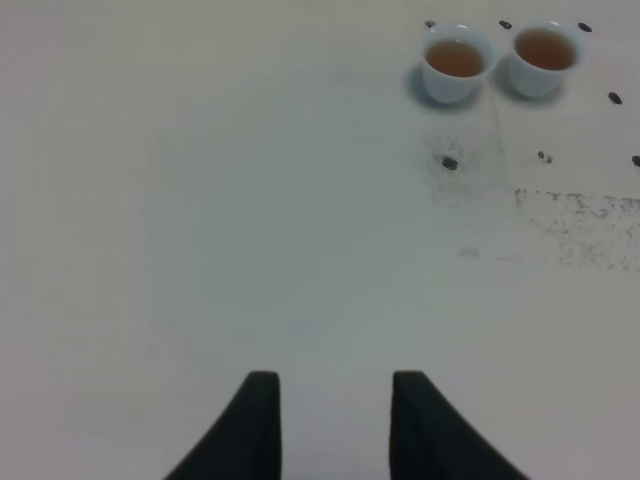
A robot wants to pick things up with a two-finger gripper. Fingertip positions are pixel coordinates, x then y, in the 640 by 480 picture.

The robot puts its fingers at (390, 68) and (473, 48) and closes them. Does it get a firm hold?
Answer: Yes

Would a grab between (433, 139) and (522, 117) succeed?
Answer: No

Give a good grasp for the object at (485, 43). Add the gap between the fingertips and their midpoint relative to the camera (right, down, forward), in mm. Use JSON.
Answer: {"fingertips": [[399, 64], [498, 94]], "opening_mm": 78, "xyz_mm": [93, -125, 463]}

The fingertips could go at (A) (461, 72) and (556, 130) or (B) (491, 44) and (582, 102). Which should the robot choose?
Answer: B

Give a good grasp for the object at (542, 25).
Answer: [[486, 53], [583, 93]]

